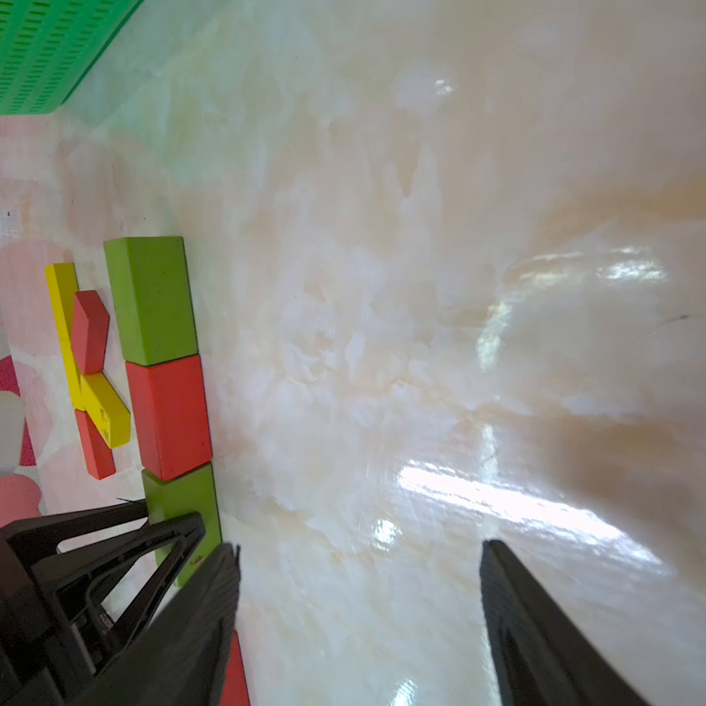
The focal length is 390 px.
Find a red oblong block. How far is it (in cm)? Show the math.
Location: (95, 459)
Edges: (87, 413), (104, 478)
Apparent size = √((104 − 87)² + (478 − 413)²) = 67 px
Real size ≈ 5.7 cm
Depth = focal length × real size ÷ apparent size = 390 × 5.7 ÷ 67 = 33.2 cm
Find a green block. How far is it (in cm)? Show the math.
Location: (146, 263)
Edges: (113, 305), (190, 294)
Apparent size = √((190 − 113)² + (305 − 294)²) = 78 px
Real size ≈ 3.9 cm
Depth = focal length × real size ÷ apparent size = 390 × 3.9 ÷ 78 = 19.5 cm
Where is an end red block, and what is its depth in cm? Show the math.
Location: (91, 317)
Edges: (85, 374), (93, 290)
Apparent size = √((93 − 85)² + (374 − 290)²) = 84 px
Real size ≈ 6.6 cm
Depth = focal length × real size ÷ apparent size = 390 × 6.6 ÷ 84 = 30.6 cm
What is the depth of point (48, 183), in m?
0.344
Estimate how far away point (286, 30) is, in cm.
14.8
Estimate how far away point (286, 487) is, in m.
0.194
